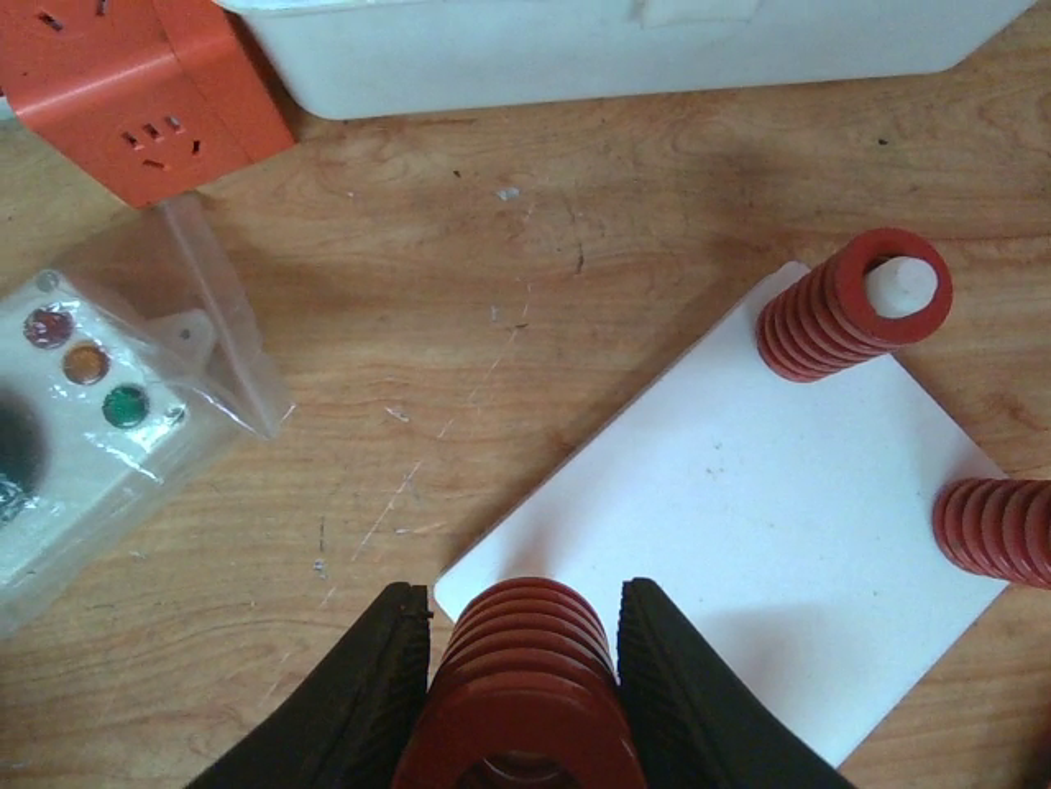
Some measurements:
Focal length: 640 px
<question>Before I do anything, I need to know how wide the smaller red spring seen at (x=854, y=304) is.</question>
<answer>27 millimeters.</answer>
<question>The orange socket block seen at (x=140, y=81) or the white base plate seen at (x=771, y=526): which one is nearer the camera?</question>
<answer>The orange socket block.</answer>
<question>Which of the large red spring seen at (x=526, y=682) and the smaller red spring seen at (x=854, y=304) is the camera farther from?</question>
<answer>The smaller red spring.</answer>
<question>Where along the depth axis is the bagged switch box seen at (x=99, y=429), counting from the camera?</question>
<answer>169 millimeters.</answer>
